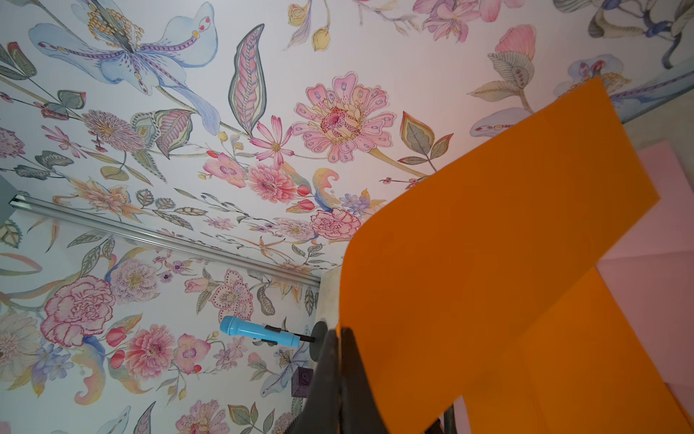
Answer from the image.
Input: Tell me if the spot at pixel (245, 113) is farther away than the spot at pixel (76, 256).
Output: no
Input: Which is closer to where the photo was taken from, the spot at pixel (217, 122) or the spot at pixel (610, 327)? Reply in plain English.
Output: The spot at pixel (610, 327) is closer to the camera.
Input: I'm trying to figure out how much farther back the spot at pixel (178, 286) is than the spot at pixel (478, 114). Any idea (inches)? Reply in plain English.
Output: About 18.8 in.
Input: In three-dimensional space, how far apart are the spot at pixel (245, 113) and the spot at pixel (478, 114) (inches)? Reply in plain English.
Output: Straight line: 12.9 in.
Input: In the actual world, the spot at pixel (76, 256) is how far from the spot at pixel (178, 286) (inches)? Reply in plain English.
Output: About 10.7 in.
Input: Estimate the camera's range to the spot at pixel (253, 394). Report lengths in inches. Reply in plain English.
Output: Its depth is about 30.9 in.
